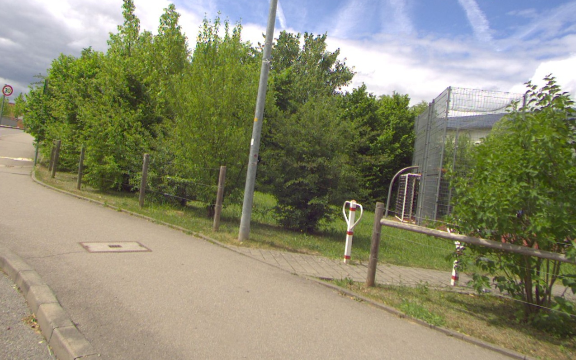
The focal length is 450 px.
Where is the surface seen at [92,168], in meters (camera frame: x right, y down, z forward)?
(-4.71, -0.28, 10.52)

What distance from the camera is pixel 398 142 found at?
23.4 meters

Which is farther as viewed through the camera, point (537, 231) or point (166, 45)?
point (166, 45)

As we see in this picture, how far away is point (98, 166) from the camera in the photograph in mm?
10017

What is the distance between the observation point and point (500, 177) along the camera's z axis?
4.75 m

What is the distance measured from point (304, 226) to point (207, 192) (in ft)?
6.64

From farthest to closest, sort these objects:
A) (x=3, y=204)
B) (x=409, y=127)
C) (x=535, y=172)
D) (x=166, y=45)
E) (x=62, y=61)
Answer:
(x=409, y=127) → (x=166, y=45) → (x=62, y=61) → (x=3, y=204) → (x=535, y=172)

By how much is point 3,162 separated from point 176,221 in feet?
40.5

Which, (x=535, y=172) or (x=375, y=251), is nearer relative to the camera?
(x=535, y=172)

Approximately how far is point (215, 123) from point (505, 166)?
4.69 m

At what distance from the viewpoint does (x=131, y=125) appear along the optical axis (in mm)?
10563

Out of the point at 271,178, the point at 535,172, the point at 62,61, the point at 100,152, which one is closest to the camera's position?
the point at 535,172

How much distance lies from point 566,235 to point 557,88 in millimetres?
1474

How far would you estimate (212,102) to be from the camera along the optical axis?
7799 mm

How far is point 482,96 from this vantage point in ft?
53.1

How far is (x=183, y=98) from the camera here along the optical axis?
8.93m

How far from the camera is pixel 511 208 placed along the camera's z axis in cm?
462

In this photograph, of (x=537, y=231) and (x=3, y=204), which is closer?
(x=537, y=231)

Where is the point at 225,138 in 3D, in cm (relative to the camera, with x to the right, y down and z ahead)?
(-119, -76, 843)

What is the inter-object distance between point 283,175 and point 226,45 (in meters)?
2.86

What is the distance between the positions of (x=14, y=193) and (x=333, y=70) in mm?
24402

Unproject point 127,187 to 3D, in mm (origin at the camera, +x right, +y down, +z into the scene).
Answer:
(-4502, 213, 12350)

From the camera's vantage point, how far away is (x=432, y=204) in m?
16.8
